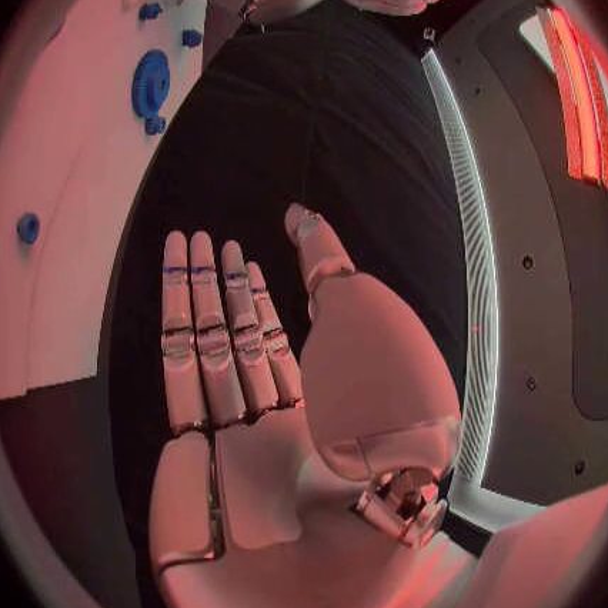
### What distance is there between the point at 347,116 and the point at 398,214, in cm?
They're about 47.0 centimeters apart.

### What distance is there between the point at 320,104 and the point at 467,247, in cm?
They're about 121.4 centimeters apart.

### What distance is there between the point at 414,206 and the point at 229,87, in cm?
They're about 97.8 centimeters apart.

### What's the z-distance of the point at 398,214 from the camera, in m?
The camera is 0.804 meters from the point at 398,214.

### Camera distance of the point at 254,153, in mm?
Its depth is about 561 millimeters.

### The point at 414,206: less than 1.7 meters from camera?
yep

